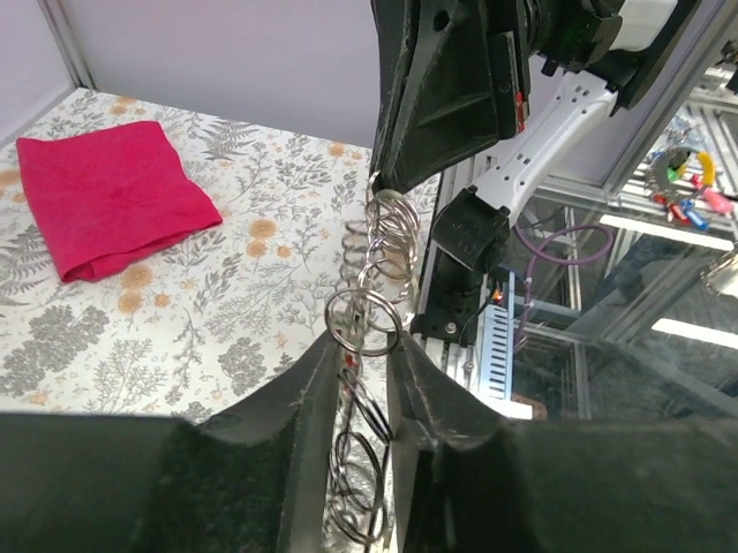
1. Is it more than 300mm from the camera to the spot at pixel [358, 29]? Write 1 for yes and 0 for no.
1
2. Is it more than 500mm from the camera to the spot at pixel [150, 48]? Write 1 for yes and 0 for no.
1
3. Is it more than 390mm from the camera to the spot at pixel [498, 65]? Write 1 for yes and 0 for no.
0
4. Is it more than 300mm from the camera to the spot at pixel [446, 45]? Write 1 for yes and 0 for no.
0
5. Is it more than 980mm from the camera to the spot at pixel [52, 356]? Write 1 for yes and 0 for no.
0
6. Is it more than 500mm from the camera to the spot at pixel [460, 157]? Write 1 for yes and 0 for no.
0
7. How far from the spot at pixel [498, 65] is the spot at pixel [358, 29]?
573mm
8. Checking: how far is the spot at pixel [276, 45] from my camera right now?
747mm
